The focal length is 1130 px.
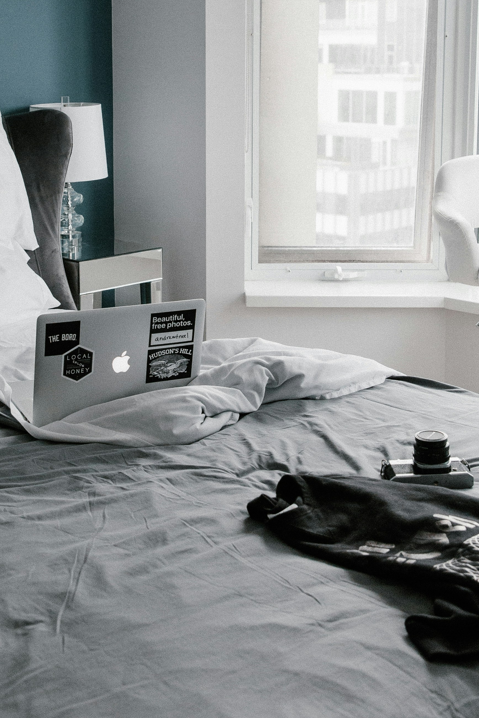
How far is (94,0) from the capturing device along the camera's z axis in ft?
14.0

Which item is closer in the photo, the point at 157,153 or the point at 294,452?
the point at 294,452

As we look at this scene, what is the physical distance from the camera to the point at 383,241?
4546 millimetres

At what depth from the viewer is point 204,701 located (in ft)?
4.80

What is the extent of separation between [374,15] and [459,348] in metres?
1.34

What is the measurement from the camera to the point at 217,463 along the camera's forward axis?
2.30 meters

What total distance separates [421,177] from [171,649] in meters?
3.24

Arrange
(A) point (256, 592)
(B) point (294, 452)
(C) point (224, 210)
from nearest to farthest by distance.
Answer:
(A) point (256, 592) → (B) point (294, 452) → (C) point (224, 210)

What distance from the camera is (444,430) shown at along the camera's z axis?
2500mm

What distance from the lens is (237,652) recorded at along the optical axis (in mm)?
1584

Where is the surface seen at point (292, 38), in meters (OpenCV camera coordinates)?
(0.21, -1.26, 4.34)

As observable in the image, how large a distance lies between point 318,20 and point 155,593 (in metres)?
3.12

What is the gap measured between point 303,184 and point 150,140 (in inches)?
25.3

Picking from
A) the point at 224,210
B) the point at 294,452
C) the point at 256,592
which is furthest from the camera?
the point at 224,210

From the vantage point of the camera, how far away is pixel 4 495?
2.12 metres

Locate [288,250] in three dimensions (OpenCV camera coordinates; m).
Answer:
(0.20, -0.44, 4.54)

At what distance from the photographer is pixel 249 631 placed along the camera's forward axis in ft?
5.38

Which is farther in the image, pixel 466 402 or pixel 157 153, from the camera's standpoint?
pixel 157 153

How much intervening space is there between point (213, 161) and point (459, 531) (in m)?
2.51

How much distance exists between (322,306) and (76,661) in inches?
114

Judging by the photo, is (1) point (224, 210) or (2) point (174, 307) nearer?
(2) point (174, 307)

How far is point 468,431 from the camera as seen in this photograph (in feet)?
8.16

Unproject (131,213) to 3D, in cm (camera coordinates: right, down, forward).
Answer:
(-43, -58, 446)
